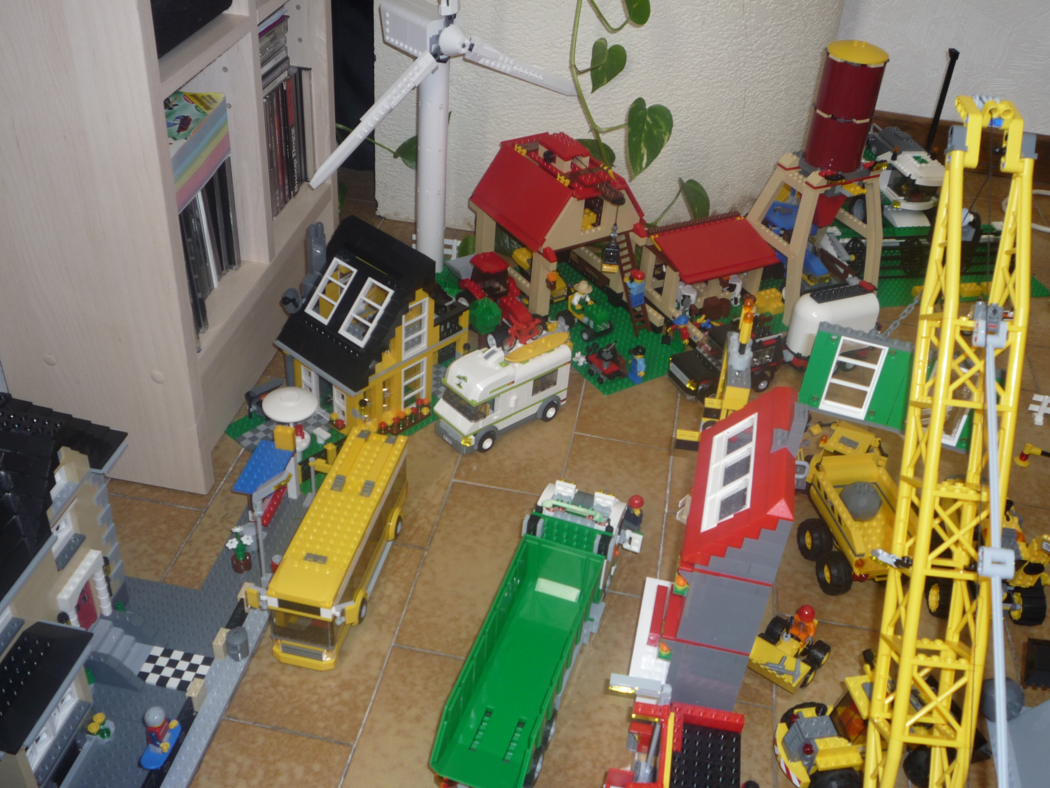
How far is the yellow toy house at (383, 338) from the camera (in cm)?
104.6
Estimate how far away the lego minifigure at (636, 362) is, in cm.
114.3
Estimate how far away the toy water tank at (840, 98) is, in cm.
117.3
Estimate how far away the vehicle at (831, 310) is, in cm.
118.2
